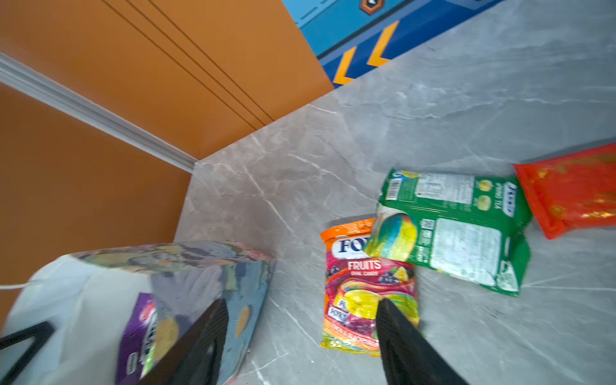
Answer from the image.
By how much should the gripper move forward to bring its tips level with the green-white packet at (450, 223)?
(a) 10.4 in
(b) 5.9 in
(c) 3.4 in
b
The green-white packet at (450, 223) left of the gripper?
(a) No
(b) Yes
a
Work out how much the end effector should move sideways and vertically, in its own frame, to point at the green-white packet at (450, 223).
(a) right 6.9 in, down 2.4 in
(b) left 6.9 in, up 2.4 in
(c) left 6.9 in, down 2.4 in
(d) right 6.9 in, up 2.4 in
a
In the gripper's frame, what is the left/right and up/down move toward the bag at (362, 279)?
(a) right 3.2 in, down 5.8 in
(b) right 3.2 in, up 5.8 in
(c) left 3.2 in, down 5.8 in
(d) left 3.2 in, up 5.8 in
a
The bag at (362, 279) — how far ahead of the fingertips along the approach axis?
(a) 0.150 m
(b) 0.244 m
a
